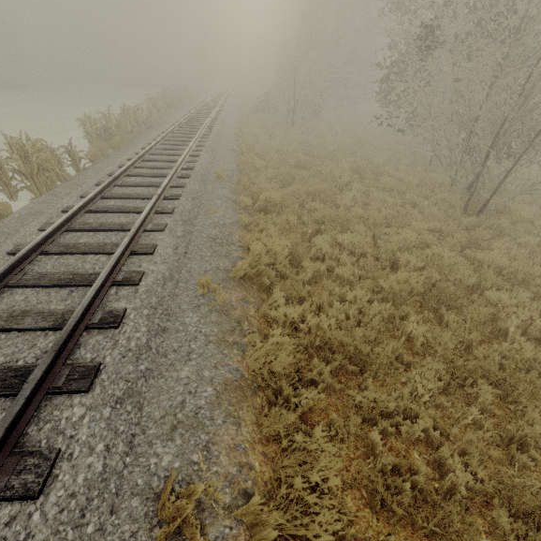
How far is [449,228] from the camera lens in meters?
8.44

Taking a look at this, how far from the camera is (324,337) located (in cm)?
440

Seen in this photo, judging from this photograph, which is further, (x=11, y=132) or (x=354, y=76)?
(x=354, y=76)

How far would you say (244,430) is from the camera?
329cm

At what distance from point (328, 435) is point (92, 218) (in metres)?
6.69

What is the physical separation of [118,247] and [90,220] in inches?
68.4

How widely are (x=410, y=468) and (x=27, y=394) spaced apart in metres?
4.18

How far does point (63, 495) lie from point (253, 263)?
4.48 metres

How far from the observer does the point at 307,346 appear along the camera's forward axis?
477 cm

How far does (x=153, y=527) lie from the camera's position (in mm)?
2431

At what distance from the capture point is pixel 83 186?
29.2ft

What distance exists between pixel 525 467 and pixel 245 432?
330 cm

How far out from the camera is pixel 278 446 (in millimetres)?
3465

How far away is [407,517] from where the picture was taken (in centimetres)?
291

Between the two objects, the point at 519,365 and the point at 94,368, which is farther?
the point at 519,365

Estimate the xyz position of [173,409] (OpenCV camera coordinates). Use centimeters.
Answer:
(-107, 154, 331)

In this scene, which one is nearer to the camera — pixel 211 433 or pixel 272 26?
pixel 211 433

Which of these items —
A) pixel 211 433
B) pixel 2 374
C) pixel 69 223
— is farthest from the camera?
pixel 69 223

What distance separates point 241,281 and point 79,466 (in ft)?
11.7

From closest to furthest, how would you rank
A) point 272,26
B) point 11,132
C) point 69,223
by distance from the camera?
1. point 69,223
2. point 11,132
3. point 272,26

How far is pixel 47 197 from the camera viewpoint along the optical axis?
8392mm

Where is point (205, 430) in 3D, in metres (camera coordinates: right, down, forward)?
(-0.69, 1.69, 3.15)

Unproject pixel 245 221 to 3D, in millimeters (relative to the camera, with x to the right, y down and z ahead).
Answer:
(-637, -1274, 7887)
